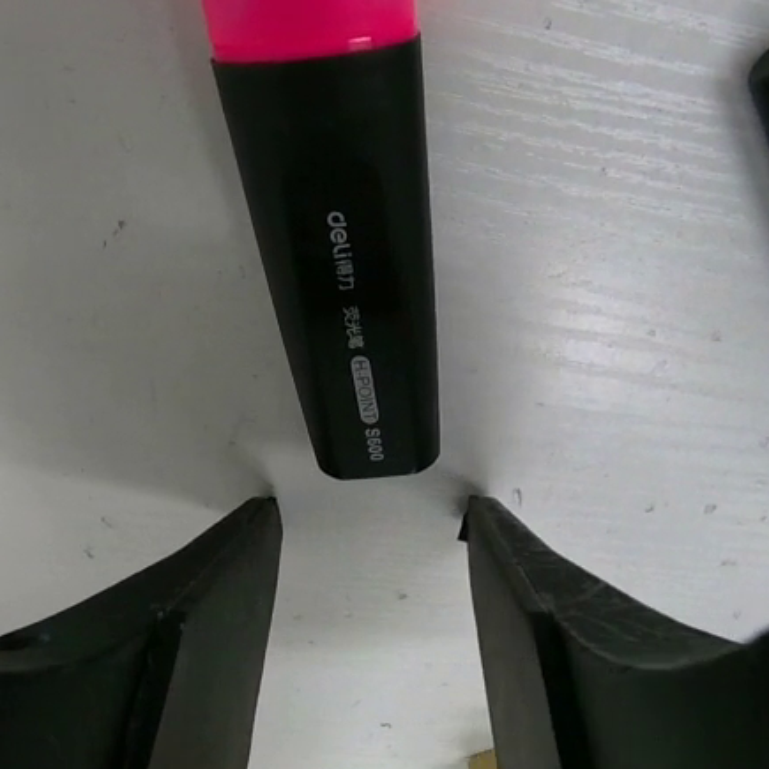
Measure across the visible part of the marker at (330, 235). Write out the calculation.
Actual span ≈ 2.5 cm
Edges: (259, 241), (430, 228)
Span in the image = √((430 − 259)² + (241 − 228)²) = 171 px
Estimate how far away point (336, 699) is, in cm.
19.3
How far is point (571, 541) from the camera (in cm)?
15.7
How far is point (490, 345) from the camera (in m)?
0.127
